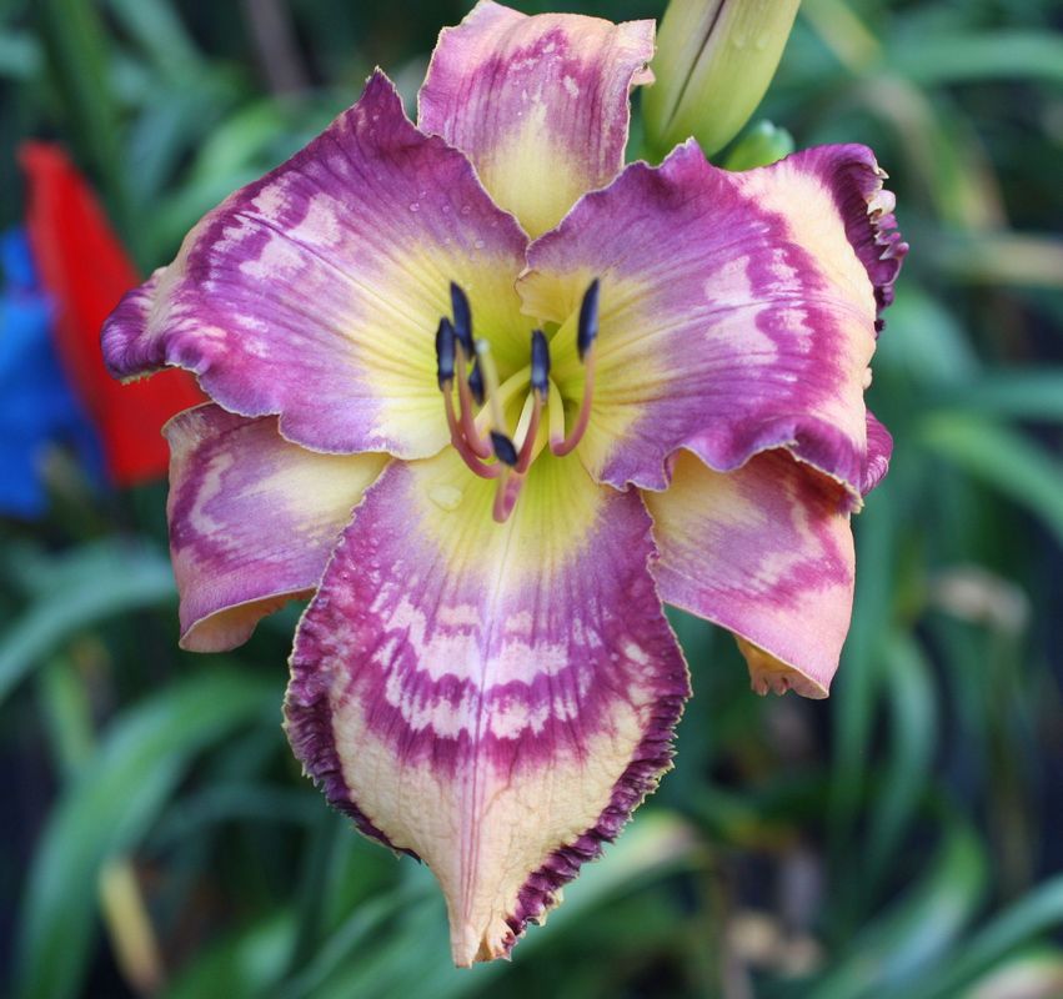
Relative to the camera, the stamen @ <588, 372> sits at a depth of 11 in.
